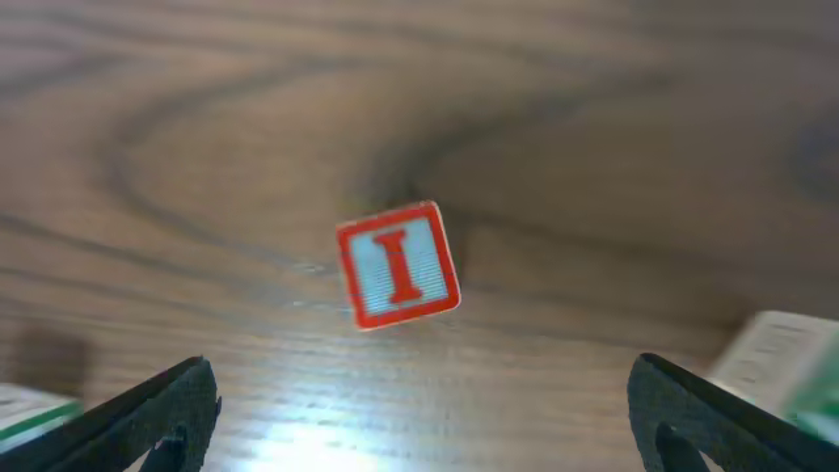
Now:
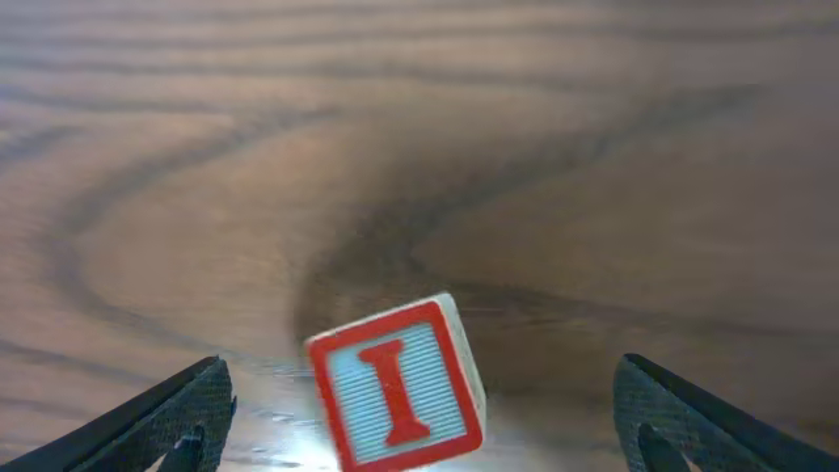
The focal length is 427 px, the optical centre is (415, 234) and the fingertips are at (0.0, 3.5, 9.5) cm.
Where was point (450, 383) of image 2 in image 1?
[439, 262]
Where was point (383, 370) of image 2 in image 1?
[391, 251]
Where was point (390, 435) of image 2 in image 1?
[393, 297]
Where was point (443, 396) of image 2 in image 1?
[433, 271]
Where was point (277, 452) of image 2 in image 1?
[301, 331]
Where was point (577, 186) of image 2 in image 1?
[545, 135]
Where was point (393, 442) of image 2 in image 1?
[395, 301]
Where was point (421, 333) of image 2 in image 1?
[421, 226]
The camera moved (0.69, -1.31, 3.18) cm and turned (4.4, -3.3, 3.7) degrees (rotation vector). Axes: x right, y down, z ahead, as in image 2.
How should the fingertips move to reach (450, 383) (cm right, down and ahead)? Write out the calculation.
In image 1: (439, 262)
Lens distortion: small
Without the rotation = (439, 262) rotated by (-4.4, 3.3, -3.7) degrees = (467, 293)
Disparity in y = 293 - 383 = -90 px
Pixels from centre = 293 - 234 = 59 px
Depth = (focal length * move down - pixels from centre * move ahead) / disparity = (427 * (-1.31) - 59 * 3.18) / (-90) = (-559.37 - 187.62) / (-90) = -746.99 / (-90) = 8.3 cm
Right of the camera = (x - centre x) * depth / focal length = (450 - 415) * 8.3 / 427 = 0.7 cm
Down from the camera = (y - centre y) * depth / focal length = (383 - 234) * 8.3 / 427 = 2.9 cm
Offset = (right, down, depth) - fingertips = (0.7, 2.9, 8.3) - (0.0, 3.5, 9.5) = (0.7, -0.6, -1.2) cm
Between the fingers? maybe
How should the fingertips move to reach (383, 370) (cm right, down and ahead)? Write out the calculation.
In image 1: (391, 251)
Lens distortion: small
Without the rotation = (391, 251) rotated by (-4.4, 3.3, -3.7) degrees = (418, 285)
Disparity in y = 285 - 370 = -85 px
Pixels from centre = 285 - 234 = 51 px
Depth = (focal length * move down - pixels from centre * move ahead) / disparity = (427 * (-1.31) - 51 * 3.18) / (-85) = (-559.37 - 162.18) / (-85) = -721.55 / (-85) = 8.5 cm
Right of the camera = (x - centre x) * depth / focal length = (383 - 415) * 8.5 / 427 = -0.6 cm
Down from the camera = (y - centre y) * depth / focal length = (370 - 234) * 8.5 / 427 = 2.7 cm
Offset = (right, down, depth) - fingertips = (-0.6, 2.7, 8.5) - (0.0, 3.5, 9.5) = (-0.6, -0.8, -1.0) cm
Between the fingers? maybe
